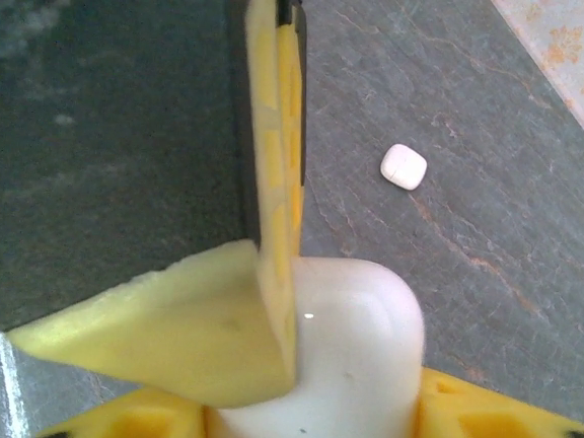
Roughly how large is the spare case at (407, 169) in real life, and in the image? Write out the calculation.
True size ≈ 4.5 cm
Edge pixels: (385, 156), (423, 178)
Size in the image = sqrt((423 - 385)^2 + (178 - 156)^2) = 44 px
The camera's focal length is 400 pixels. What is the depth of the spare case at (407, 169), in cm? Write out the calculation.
Distance from the camera = focal length * true size / size in the image = 400 * 4.5 / 44 = 40.9 cm
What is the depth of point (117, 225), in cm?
4.4
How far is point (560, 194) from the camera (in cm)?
47.7
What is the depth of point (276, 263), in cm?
5.6
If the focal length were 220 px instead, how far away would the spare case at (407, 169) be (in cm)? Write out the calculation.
Distance from the camera = focal length * true size / size in the image = 220 * 4.5 / 44 = 22.5 cm
